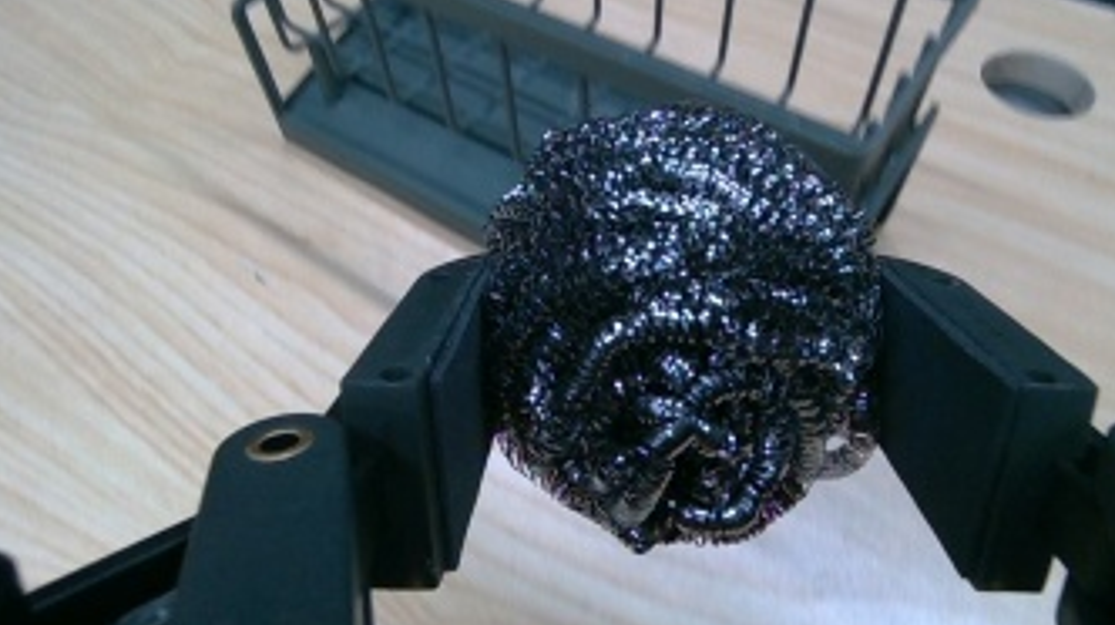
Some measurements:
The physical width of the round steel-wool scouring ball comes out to 1.8 inches.
